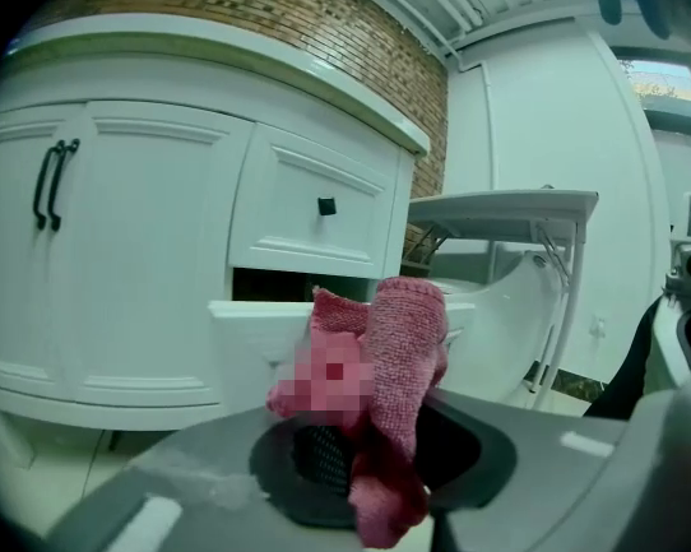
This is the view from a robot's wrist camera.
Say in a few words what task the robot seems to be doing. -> Handling a pink knitted item by a drawer
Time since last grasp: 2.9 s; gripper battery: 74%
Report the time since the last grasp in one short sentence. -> The time since the last grasp is 2.9 s.
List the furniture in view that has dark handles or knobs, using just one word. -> Cabinet
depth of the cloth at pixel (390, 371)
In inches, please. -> 2.5
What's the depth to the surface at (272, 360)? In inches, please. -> 3.8
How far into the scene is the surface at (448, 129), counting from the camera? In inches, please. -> 49.1
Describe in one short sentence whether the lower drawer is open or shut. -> The lower drawer is open.
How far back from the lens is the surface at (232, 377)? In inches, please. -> 3.4
